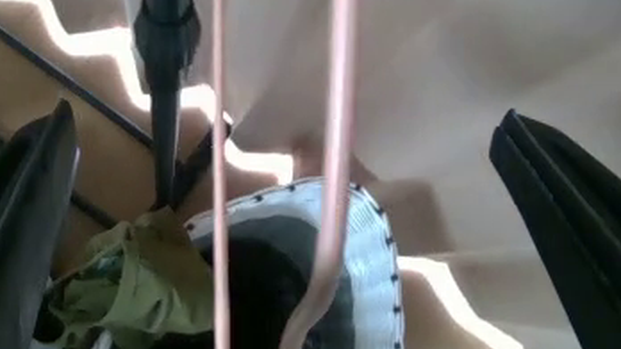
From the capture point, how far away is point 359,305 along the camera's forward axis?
729mm

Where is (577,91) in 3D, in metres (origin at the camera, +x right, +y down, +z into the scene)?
(0.220, -0.069, 0.503)

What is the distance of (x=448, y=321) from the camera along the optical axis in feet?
3.91

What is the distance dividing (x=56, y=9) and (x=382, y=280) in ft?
2.31

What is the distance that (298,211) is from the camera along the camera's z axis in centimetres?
74.1

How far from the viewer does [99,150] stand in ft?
3.27

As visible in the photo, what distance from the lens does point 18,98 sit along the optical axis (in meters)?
0.98

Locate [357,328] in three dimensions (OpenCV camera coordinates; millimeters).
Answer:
(57, 193, 740)

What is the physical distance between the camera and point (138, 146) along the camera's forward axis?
1009 millimetres

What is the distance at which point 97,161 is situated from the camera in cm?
99.5

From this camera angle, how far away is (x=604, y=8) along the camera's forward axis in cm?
40.5

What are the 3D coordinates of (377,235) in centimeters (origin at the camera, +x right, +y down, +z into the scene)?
(7.3, 6.9, 66.4)

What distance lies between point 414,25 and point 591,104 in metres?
0.16

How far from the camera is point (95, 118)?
1002 millimetres

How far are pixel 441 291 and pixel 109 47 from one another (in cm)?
78.2

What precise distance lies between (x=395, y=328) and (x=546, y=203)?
20.02 inches
